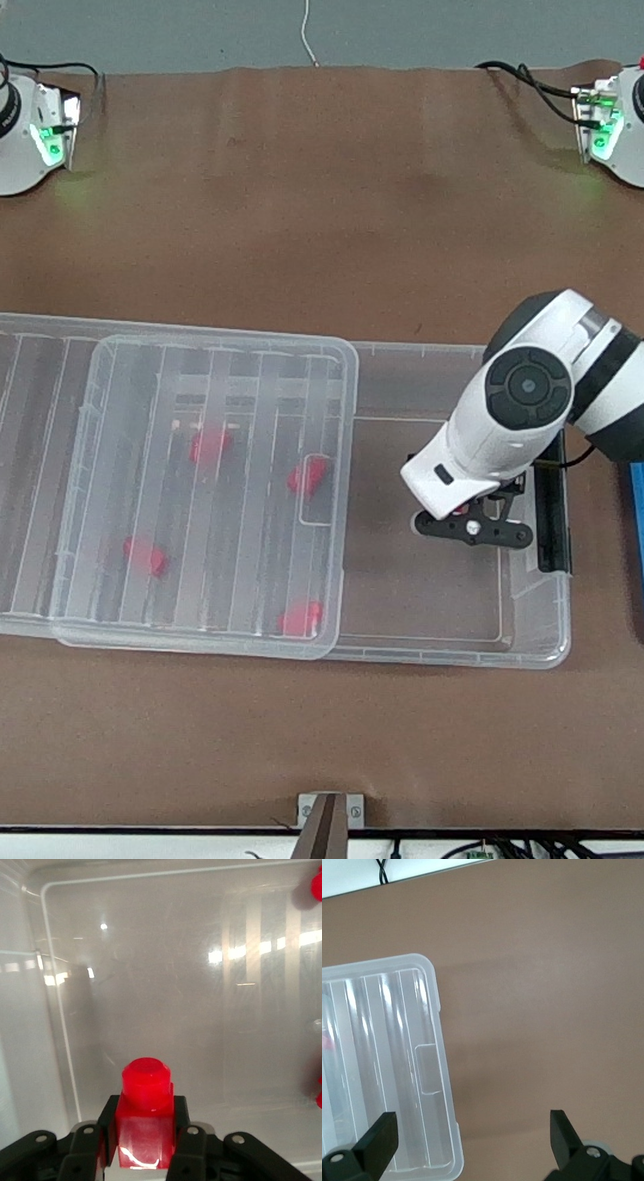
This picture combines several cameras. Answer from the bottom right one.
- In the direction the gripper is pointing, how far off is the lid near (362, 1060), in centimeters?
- In the gripper's forward direction, the gap from the tips to the lid near (362, 1060) measures 35.2 cm.
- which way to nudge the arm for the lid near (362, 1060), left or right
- The lateral correction needed for the lid near (362, 1060) is to the left.
